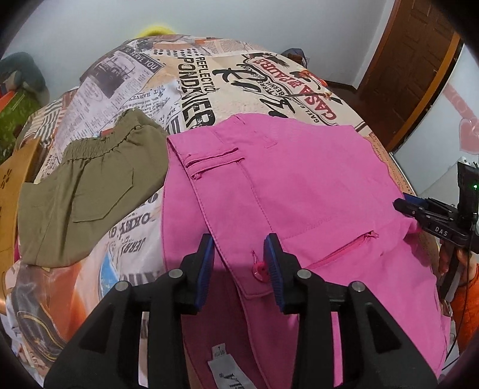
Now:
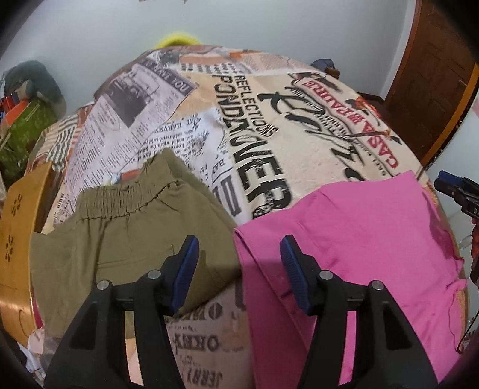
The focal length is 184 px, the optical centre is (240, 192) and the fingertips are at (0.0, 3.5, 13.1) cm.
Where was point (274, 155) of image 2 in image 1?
[209, 100]
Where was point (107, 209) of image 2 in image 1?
[88, 152]
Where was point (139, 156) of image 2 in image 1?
[115, 118]
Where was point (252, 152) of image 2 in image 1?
[194, 100]
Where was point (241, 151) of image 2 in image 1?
[187, 101]
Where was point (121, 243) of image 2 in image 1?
[96, 175]
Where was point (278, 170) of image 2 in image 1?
[208, 106]
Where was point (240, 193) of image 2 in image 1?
[182, 123]
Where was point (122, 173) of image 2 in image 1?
[101, 131]
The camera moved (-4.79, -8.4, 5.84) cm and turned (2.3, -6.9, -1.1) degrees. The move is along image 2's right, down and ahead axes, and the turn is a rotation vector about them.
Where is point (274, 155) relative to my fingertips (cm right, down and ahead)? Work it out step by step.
In image 1: (209, 100)
Lens distortion: too large to triangulate
Depth ≈ 18.6 cm
Right of the camera ≈ 3.5 cm
Down from the camera ≈ -3.9 cm
From the fingertips = (right, down, depth) − fingertips = (3.5, -3.9, 18.6) − (0.0, 3.5, 13.1) = (3.5, -7.4, 5.5) cm
If I closed now, would that point be between the fingertips? no
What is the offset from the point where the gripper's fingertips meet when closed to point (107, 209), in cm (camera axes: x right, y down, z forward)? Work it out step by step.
In image 1: (88, 152)
Lens distortion: too large to triangulate
Depth ≈ 19.7 cm
Right of the camera ≈ -17.6 cm
Down from the camera ≈ 2.1 cm
From the fingertips = (right, down, depth) − fingertips = (-17.6, 2.1, 19.7) − (0.0, 3.5, 13.1) = (-17.6, -1.4, 6.6) cm
If I closed now, would that point be between the fingertips? no
